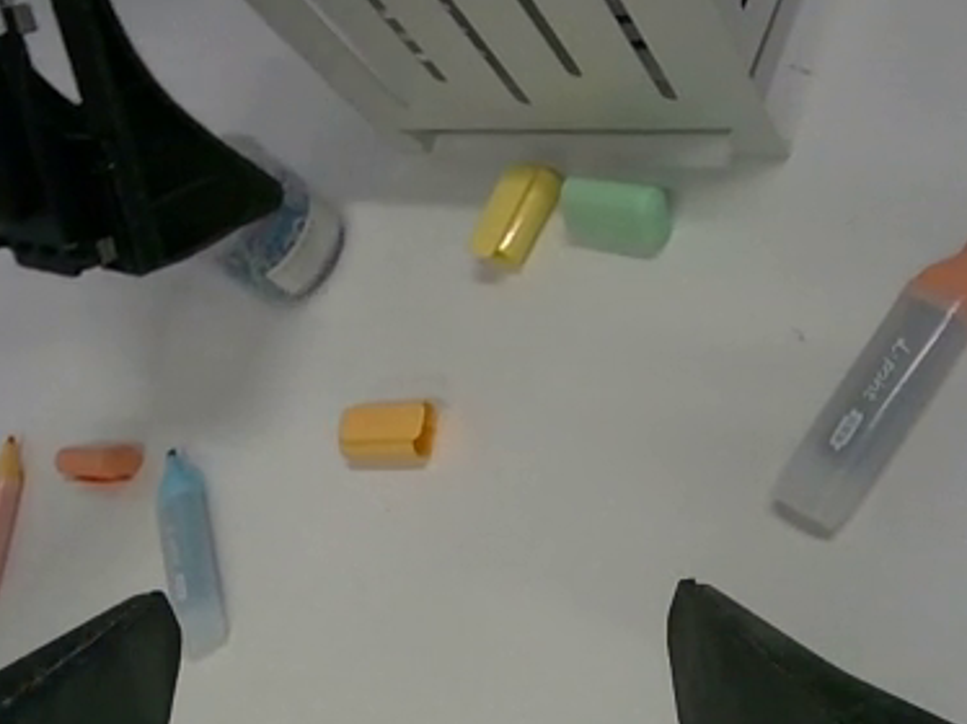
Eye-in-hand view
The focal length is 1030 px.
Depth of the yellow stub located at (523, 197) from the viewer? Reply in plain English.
Estimated at 16 inches.

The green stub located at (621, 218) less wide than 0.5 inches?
No.

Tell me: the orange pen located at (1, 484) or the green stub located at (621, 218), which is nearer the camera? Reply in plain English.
The green stub is closer to the camera.

